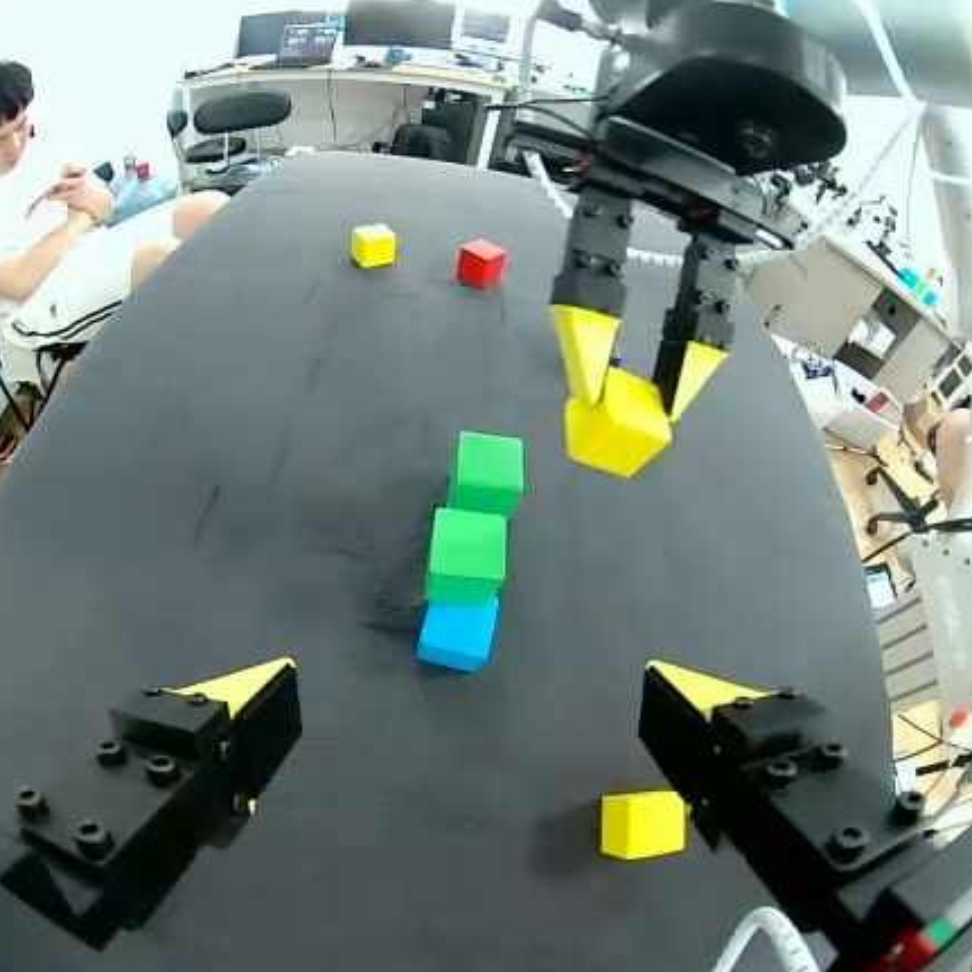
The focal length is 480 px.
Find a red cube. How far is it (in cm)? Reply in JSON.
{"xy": [479, 269], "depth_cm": 38.5}
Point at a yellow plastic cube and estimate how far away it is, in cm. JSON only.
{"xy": [619, 434], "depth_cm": 17.5}
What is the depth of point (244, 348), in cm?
31.1
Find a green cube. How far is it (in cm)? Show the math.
Pixel: (470, 540)
Edge pixels: (463, 602), (473, 512)
Size in pixels = sqrt((473 - 463)^2 + (602 - 512)^2) = 91 px
Actual size: about 3.8 cm
Distance = focal length * actual size / size in pixels = 480 * 3.8 / 91 = 20.0 cm
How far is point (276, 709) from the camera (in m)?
0.089
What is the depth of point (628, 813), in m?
0.166
